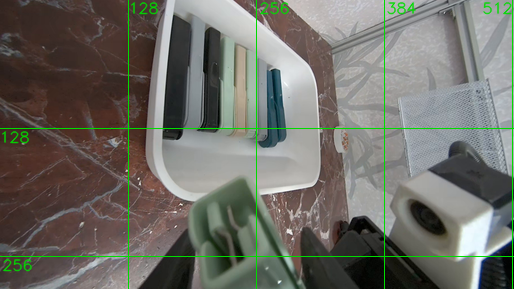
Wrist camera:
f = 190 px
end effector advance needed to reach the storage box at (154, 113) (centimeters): 10.1
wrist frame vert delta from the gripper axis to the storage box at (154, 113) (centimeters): up by 2.1
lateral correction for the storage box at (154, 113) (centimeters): left by 8.5
